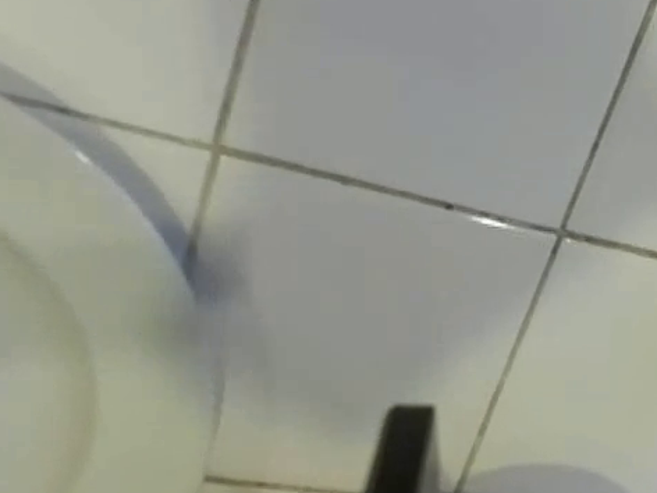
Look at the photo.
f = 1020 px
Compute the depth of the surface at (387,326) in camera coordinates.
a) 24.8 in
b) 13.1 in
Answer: b) 13.1 in
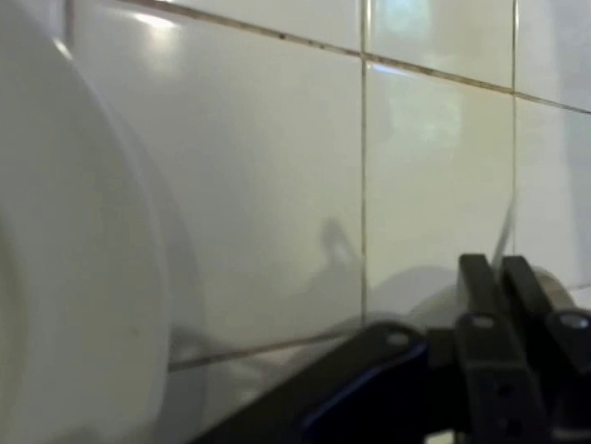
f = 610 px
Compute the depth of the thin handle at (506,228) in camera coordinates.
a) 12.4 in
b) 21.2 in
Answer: a) 12.4 in
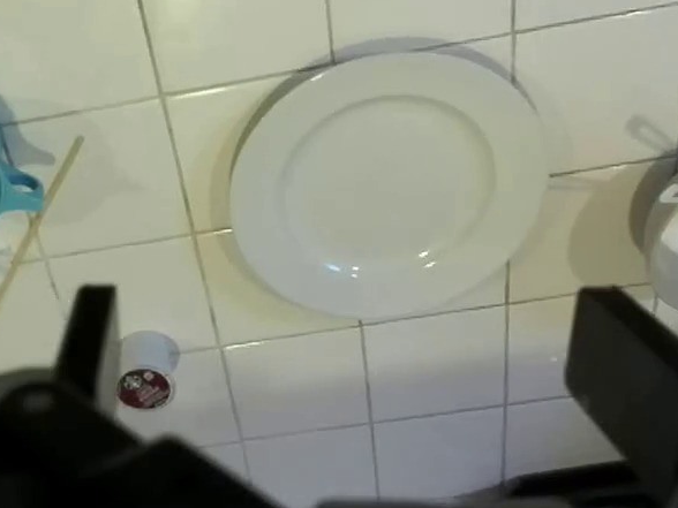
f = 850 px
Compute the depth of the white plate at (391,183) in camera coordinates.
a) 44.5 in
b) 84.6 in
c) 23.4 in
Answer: c) 23.4 in
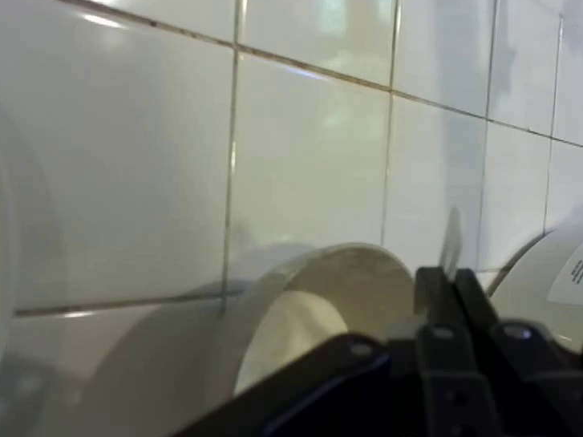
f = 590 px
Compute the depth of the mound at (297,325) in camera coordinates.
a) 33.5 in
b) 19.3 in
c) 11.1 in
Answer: c) 11.1 in
